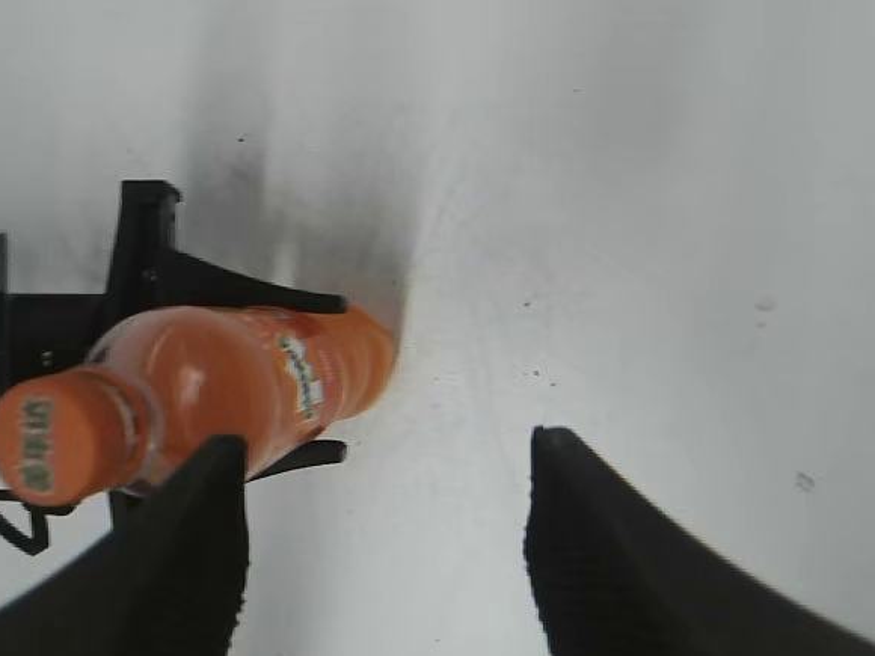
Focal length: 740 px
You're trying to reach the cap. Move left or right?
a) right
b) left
b
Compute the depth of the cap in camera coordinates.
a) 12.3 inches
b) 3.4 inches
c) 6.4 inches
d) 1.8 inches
c
